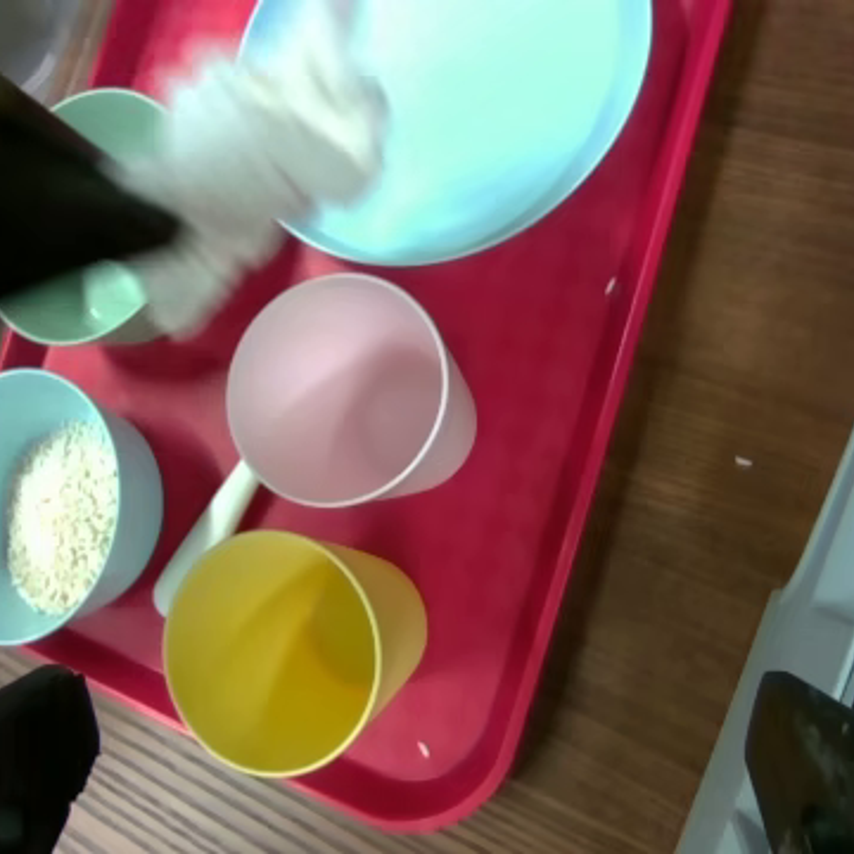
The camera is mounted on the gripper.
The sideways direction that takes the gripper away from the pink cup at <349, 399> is right.
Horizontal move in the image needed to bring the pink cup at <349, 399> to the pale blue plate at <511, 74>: right.
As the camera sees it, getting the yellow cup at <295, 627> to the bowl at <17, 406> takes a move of 0.137 m to the left, 0.091 m up and 0.045 m forward.
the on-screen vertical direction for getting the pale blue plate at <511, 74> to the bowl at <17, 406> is down
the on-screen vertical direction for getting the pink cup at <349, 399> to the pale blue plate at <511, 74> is up
